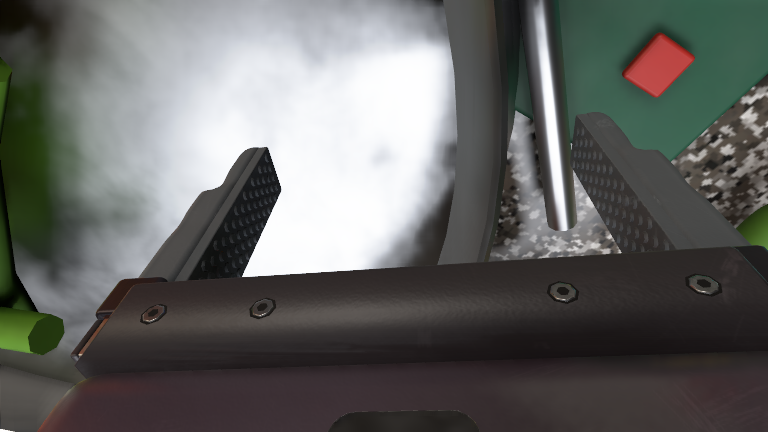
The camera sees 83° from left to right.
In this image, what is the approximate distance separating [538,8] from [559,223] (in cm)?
11.3

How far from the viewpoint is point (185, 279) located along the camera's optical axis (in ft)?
0.347

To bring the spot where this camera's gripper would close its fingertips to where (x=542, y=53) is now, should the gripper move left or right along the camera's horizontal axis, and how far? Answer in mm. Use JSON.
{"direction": "right", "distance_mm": 55}

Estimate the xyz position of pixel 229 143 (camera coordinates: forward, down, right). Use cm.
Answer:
(23.8, -4.0, -8.5)

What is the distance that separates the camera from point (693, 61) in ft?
0.647

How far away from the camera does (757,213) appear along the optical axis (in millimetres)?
222

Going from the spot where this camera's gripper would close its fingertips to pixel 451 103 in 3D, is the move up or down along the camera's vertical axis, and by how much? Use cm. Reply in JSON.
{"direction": "up", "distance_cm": 3.3}

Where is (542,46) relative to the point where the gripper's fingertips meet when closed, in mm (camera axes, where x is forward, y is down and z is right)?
(21, -49, 55)

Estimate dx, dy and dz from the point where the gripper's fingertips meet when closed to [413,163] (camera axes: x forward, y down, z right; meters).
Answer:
(0.076, -0.006, 0.004)

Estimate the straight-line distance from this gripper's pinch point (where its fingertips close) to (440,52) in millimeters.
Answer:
69

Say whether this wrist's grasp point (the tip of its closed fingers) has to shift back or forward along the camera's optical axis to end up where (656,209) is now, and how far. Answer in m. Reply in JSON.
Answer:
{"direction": "back", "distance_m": 0.060}

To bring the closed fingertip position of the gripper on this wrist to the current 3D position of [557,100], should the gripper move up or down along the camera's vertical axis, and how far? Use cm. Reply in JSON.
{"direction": "up", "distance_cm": 3.0}

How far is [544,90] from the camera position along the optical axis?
0.194 metres

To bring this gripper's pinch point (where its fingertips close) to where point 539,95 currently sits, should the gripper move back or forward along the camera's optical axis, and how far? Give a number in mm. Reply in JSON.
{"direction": "forward", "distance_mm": 35}

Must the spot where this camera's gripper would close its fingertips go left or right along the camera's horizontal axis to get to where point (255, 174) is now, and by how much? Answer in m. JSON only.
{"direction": "left", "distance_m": 0.057}

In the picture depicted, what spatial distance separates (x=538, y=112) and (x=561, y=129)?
0.046 ft

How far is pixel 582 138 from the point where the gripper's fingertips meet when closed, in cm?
5.7

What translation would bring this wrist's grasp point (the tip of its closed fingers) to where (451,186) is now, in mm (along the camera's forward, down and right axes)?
(83, 6, 26)

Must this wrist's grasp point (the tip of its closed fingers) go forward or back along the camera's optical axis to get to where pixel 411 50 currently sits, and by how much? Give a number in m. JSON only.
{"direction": "forward", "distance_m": 0.041}
